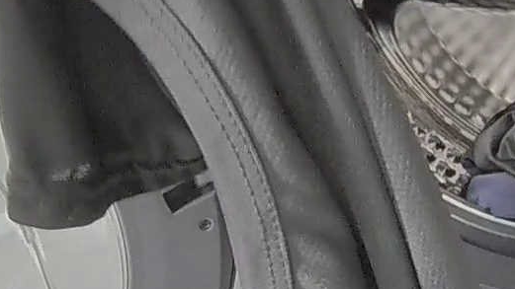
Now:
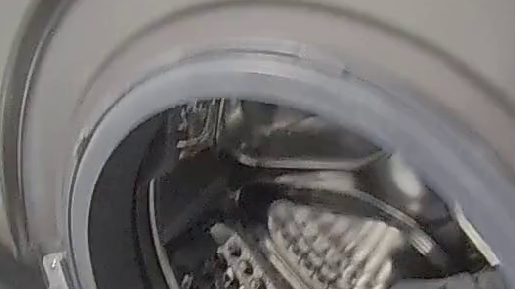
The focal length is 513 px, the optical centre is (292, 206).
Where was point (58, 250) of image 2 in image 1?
hidden
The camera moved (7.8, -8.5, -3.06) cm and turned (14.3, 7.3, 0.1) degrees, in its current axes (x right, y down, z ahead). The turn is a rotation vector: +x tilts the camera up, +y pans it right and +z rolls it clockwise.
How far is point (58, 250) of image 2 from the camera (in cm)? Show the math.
Same point in image 1: hidden, so can't triangulate
Depth by eye ~ 37.1 cm
